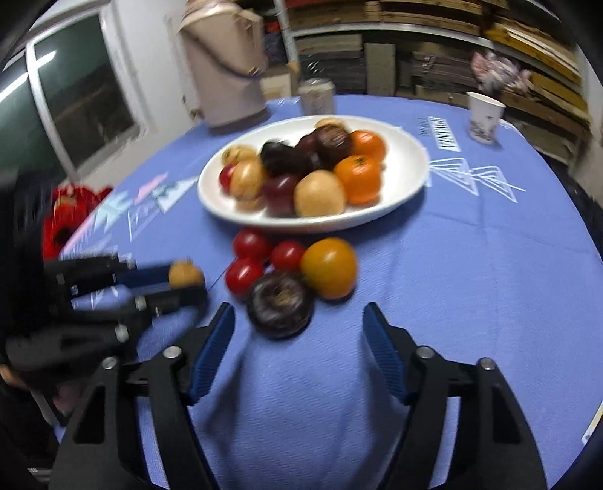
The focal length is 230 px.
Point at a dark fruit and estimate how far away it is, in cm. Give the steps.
Location: (281, 303)
Endpoints: (259, 279), (302, 330)
Span in pixels = √((302 - 259)² + (330 - 279)²) = 67 px
Actual span ≈ 4.1 cm
Depth = focal length · actual span / span in pixels = 230 · 4.1 / 67 = 14.1 cm
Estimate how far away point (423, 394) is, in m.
0.053
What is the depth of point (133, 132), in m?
1.056
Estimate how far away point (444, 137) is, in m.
0.301
